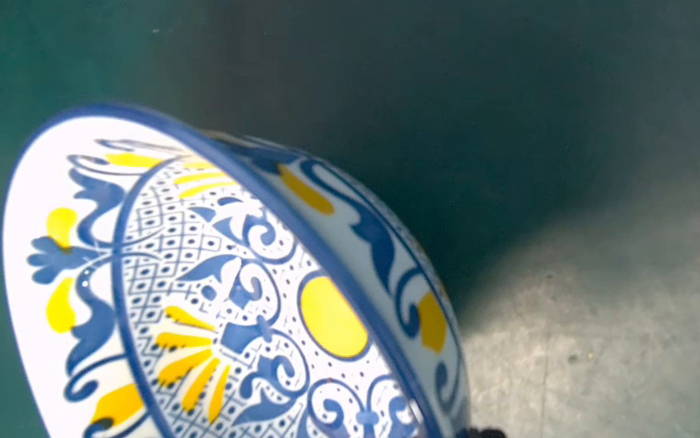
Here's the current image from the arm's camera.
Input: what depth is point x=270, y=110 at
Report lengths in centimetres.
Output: 16.5 centimetres
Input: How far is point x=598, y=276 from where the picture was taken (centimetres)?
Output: 13.3 centimetres
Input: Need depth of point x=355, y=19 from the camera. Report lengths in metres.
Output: 0.146 metres
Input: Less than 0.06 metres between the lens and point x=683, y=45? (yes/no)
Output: no
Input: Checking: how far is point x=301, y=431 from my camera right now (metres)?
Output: 0.146 metres
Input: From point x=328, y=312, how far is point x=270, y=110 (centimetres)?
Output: 6.3 centimetres
